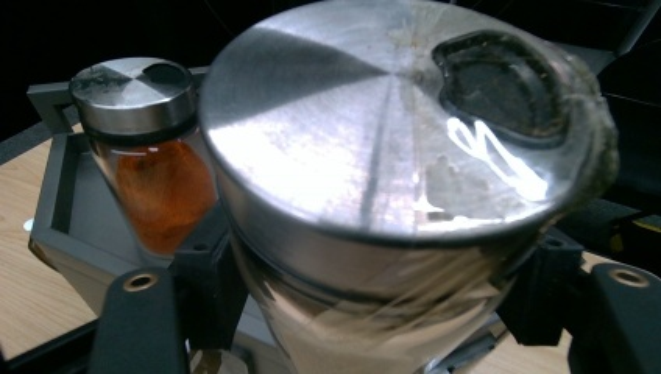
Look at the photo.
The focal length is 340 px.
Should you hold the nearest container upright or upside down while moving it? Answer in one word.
Upright
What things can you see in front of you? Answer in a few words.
Two metal-lidded jars, a grey holder, a wooden surface
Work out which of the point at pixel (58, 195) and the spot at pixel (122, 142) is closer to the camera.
Out of the point at pixel (58, 195) and the spot at pixel (122, 142), closest to the camera is the spot at pixel (122, 142).
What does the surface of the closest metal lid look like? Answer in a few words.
Shiny brushed metal with smudges
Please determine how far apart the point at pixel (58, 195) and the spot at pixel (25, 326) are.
The Euclidean distance from the point at pixel (58, 195) to the spot at pixel (25, 326) measures 12.7 centimetres.
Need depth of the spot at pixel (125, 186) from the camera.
The depth of the spot at pixel (125, 186) is 19.8 centimetres.
